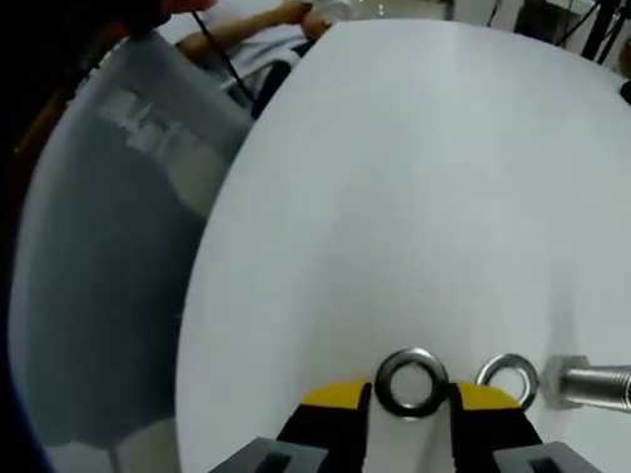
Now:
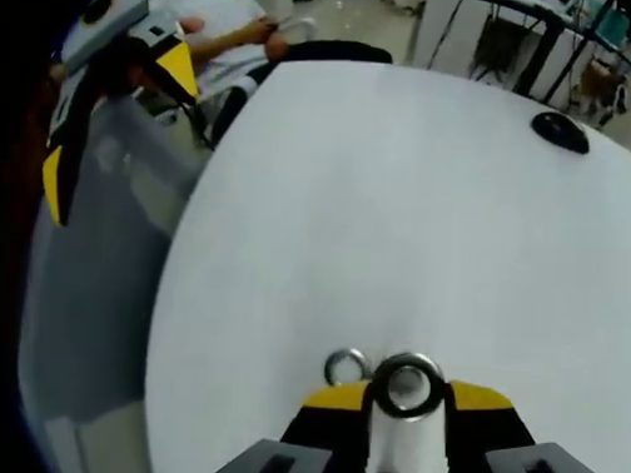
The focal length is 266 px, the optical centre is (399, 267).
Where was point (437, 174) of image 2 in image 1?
[562, 130]
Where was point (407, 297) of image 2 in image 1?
[571, 274]
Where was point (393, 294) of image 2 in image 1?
[556, 271]
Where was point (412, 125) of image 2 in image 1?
[516, 78]
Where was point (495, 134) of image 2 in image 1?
[595, 97]
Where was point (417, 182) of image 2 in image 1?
[546, 135]
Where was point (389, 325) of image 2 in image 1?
[556, 315]
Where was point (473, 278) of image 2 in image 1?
[626, 251]
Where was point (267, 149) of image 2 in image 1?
[343, 93]
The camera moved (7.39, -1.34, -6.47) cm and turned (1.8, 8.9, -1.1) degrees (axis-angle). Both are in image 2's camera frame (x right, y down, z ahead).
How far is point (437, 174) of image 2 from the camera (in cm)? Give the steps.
Match in image 1: (562, 130)
Lens distortion: too large to triangulate
Depth ≈ 26.3 cm
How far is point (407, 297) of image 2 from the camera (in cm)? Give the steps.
Match in image 1: (571, 274)
Lens distortion: too large to triangulate
Depth ≈ 21.4 cm
